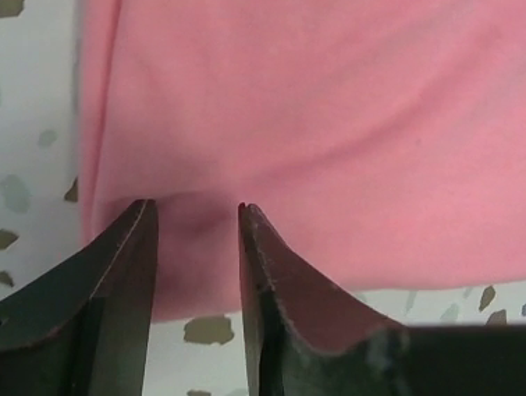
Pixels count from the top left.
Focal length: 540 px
<question>which way to nudge the arm for the pink cloth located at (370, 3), left or right</question>
<answer>Right.</answer>
<question>Ignoring left-right and up-down, how far ahead of the fingers along the approach axis is the pink cloth? Round it.</question>
<answer>~0.05m.</answer>
